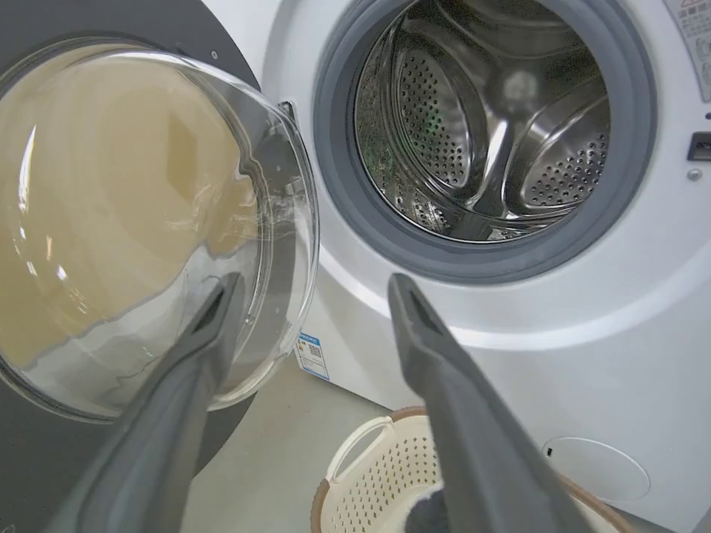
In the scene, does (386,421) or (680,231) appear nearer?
(680,231)

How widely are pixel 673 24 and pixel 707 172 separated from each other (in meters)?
0.111

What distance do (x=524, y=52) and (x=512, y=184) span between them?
22.9 cm

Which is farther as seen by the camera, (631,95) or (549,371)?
(549,371)

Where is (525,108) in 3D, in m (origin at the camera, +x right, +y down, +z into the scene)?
(0.296, -0.278, 0.670)

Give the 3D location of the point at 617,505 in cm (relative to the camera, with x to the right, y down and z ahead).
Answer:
(33.1, 30.4, 48.7)

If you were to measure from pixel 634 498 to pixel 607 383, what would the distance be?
0.595ft

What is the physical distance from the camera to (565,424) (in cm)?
46.3

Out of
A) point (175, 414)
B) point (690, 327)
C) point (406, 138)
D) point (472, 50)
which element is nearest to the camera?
point (175, 414)

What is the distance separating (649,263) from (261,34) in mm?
468

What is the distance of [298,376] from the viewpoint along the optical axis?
0.787m

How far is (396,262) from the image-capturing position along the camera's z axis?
503 millimetres

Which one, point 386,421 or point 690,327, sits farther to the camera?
point 386,421

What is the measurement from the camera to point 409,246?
0.498 m

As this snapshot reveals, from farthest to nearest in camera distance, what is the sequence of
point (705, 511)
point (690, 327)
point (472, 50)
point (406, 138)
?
point (406, 138) > point (472, 50) > point (705, 511) > point (690, 327)

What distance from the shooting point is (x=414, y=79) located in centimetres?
74.4

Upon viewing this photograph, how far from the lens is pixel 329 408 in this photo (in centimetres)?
70.3

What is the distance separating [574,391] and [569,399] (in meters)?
0.015

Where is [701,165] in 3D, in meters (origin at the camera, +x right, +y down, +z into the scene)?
(0.261, -0.077, 0.296)

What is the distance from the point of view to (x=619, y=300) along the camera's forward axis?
0.376 m

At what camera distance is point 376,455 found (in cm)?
48.9

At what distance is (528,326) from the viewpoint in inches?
17.44
